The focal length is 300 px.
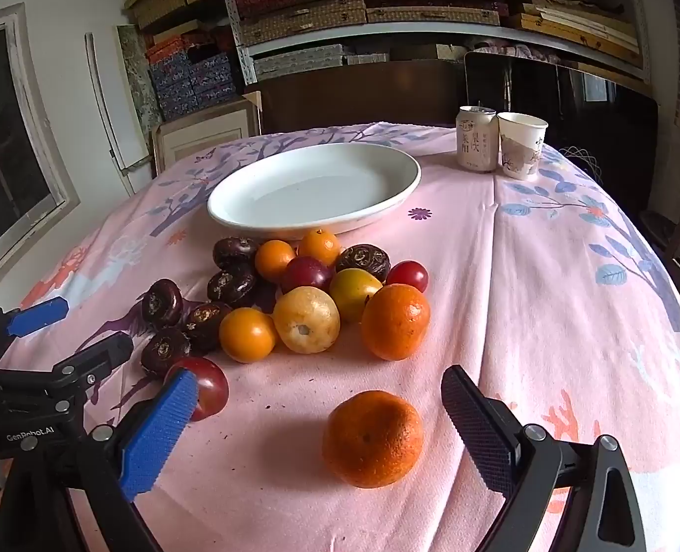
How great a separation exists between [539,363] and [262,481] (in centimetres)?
17.9

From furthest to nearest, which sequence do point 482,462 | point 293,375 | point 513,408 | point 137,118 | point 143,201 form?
point 137,118 > point 143,201 > point 293,375 > point 513,408 > point 482,462

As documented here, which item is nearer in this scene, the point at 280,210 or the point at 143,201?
the point at 280,210

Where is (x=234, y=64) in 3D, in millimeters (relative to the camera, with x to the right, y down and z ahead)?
(-482, -1016, 1131)

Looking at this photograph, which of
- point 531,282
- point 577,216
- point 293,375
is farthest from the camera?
point 577,216

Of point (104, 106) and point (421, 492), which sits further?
point (104, 106)

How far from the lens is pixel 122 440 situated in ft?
0.19

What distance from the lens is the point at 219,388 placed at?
0.521ft

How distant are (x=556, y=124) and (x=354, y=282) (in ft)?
3.99

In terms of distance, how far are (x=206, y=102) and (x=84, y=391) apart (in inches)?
63.40

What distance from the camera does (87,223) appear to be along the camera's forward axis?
1.04 m

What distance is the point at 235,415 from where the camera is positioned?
0.17 metres

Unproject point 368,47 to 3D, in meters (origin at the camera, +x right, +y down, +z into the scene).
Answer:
(0.140, -0.987, 1.040)

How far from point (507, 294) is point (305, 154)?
36.1cm

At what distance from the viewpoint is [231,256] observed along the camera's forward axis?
250 mm

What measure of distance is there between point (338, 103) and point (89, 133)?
46.35 inches

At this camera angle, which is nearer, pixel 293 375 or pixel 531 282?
pixel 293 375

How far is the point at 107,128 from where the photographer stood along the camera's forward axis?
103.7cm

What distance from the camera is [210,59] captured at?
1.12 m

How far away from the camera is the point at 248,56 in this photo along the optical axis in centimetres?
105.6

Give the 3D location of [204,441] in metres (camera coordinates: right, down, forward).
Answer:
(-0.080, 0.099, 0.150)

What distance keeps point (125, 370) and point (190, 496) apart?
0.427 ft

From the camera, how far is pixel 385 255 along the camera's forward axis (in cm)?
24.1
